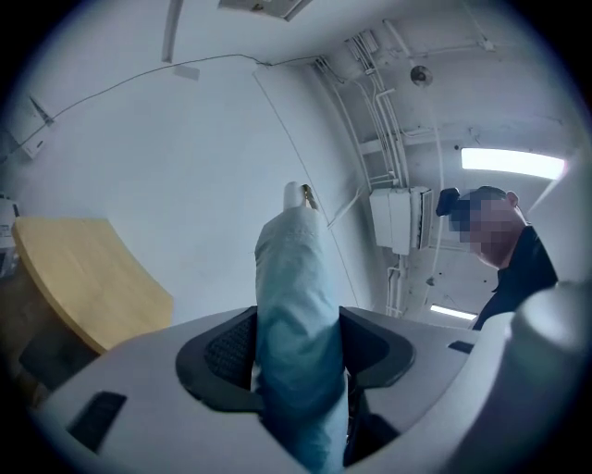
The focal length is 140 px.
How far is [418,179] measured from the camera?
4.529ft

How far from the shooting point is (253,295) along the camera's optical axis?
40.02 inches

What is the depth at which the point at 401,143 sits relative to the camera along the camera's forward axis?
3.825 feet

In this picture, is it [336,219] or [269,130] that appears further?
[336,219]

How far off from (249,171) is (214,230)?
0.464 metres

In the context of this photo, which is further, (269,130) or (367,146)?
(367,146)

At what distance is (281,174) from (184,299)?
113.0 cm

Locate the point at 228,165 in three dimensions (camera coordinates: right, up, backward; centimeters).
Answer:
(-43.0, 47.3, -80.9)

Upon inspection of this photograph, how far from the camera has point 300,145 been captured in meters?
1.138

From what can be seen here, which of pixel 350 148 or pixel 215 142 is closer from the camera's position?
pixel 215 142

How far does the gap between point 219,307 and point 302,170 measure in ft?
4.244

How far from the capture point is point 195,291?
2.464ft

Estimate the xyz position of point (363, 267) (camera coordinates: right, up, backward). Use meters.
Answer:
(1.140, -0.497, -2.174)

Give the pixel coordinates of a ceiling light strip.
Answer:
[513, 164]

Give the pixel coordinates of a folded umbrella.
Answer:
(296, 323)

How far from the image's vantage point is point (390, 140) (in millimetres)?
1219

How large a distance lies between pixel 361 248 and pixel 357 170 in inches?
45.18

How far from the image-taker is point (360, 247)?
2017 mm

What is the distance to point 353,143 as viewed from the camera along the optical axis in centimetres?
150.3
